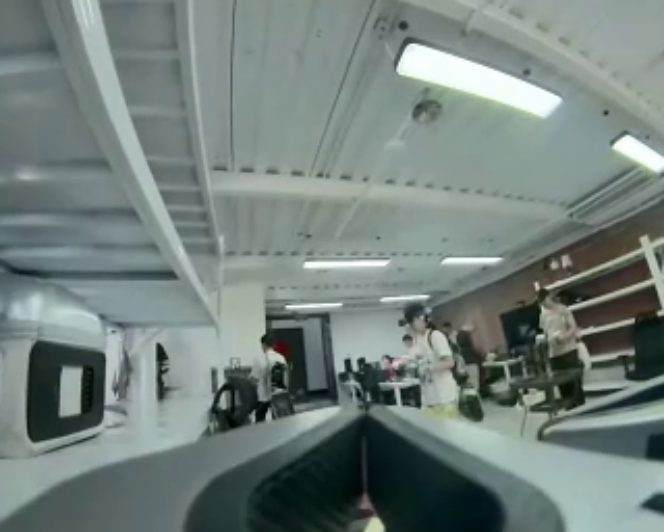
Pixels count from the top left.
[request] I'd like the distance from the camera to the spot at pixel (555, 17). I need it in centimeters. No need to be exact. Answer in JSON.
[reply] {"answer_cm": 132}
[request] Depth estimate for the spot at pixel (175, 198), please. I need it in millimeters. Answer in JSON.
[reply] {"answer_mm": 1227}
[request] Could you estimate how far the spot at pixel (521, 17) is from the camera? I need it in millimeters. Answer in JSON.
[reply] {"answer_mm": 1364}
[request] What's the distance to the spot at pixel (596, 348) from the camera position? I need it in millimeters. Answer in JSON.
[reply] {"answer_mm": 3697}
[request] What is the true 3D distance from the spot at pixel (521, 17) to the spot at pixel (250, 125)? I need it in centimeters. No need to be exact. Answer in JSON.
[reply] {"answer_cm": 200}
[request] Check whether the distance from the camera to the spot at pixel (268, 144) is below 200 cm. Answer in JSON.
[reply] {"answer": false}
